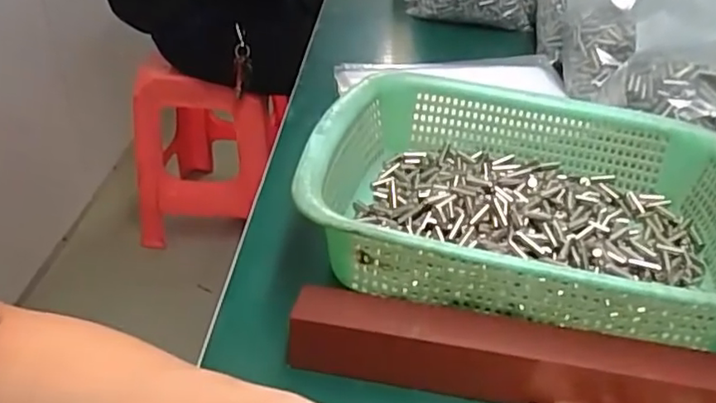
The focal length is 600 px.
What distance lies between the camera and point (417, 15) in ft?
2.811

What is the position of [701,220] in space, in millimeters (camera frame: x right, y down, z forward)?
(254, 14, 424)

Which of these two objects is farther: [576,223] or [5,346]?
[576,223]

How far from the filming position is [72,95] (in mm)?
1520

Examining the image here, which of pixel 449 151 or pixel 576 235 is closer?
pixel 576 235

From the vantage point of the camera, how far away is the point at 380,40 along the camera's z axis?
878 millimetres

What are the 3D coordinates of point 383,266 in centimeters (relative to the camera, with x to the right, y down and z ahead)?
(1.7, 3.6, 35.5)

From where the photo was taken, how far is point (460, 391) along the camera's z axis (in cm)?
33.5

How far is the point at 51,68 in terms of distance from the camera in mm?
1492

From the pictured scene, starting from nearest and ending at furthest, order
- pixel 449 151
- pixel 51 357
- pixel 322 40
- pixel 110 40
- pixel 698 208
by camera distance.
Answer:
pixel 51 357 → pixel 698 208 → pixel 449 151 → pixel 322 40 → pixel 110 40

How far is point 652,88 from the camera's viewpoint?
50.1cm

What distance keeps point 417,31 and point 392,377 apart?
2.091 feet

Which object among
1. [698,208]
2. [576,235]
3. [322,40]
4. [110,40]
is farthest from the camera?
[110,40]

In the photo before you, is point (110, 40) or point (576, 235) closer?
point (576, 235)

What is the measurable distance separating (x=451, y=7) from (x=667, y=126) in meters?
0.441

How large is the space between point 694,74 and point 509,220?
24.3 centimetres

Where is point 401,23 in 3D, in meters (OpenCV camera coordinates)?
(0.067, -0.267, 0.875)

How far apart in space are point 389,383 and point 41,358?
169mm

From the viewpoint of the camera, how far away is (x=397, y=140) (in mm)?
510

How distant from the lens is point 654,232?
1.428 feet

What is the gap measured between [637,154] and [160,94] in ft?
3.814

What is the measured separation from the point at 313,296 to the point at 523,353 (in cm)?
11.5

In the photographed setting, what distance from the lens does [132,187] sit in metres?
1.906
